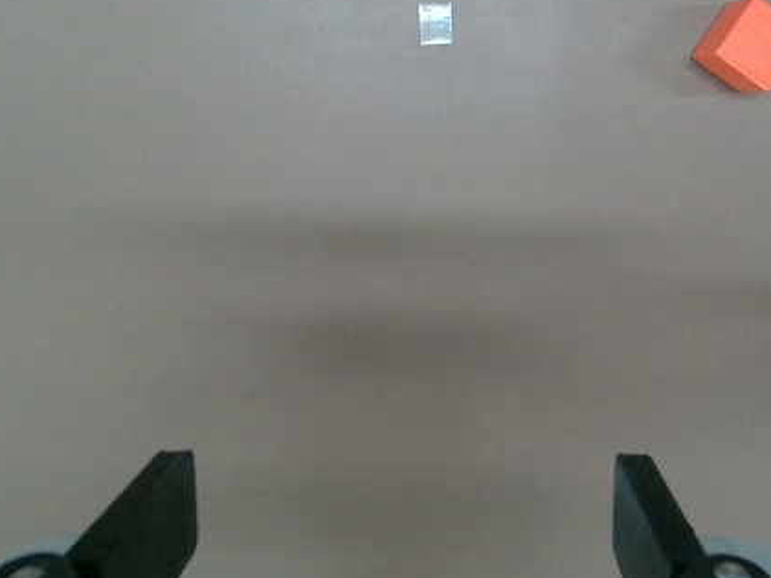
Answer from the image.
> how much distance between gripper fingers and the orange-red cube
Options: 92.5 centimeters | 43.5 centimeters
43.5 centimeters
